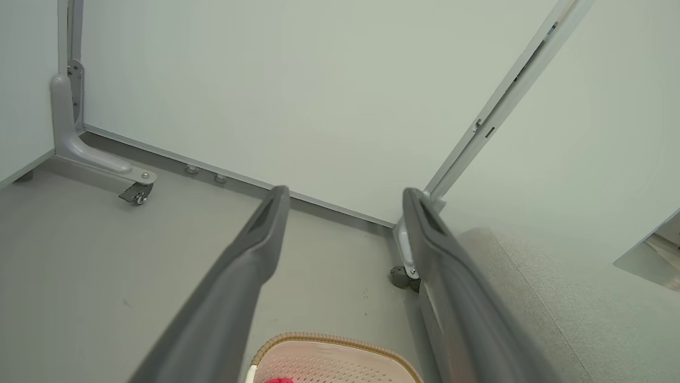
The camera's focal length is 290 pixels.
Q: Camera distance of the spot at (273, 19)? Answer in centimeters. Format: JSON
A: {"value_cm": 60.4}
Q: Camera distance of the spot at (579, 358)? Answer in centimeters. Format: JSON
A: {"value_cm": 43.2}
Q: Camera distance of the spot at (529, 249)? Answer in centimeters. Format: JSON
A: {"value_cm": 61.8}
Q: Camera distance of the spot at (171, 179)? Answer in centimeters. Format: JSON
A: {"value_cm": 80.3}
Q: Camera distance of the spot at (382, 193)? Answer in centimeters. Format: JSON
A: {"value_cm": 90.3}
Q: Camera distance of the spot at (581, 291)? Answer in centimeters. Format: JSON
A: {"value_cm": 54.5}
